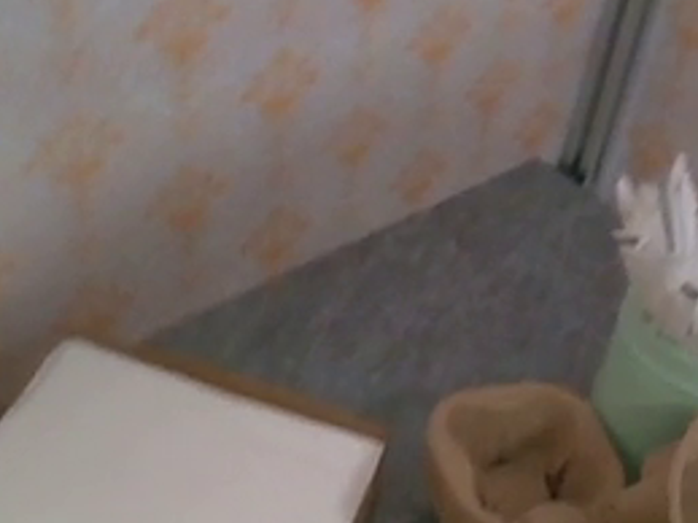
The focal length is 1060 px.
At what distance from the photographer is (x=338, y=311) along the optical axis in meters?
0.784

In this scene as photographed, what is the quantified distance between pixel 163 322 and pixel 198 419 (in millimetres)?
144

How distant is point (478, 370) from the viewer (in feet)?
2.467

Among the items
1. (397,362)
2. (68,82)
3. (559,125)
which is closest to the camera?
(68,82)

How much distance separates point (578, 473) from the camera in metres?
0.610

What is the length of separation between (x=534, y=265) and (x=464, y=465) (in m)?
0.297

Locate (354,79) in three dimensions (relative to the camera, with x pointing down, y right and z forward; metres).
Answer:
(-0.124, 0.006, 0.749)

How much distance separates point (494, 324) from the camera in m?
0.789

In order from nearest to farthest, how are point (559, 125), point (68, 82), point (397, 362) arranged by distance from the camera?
1. point (68, 82)
2. point (397, 362)
3. point (559, 125)

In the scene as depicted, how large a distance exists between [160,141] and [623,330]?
30.0 centimetres

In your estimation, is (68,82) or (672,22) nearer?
(68,82)

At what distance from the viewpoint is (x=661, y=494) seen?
49.7cm

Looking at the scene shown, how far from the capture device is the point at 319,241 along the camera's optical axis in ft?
2.703

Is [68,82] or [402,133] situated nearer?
[68,82]

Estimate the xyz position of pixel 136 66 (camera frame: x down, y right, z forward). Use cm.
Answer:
(-10.9, -11.7, 62.5)

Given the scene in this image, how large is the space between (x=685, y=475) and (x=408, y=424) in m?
0.214

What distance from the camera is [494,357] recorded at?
30.05 inches

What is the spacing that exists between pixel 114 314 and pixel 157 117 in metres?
0.144

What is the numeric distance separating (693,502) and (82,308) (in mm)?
397

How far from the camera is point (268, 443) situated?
0.618 m

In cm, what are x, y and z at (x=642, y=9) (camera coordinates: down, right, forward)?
(-21.0, 24.5, 87.6)

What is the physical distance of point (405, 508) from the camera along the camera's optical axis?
652 mm
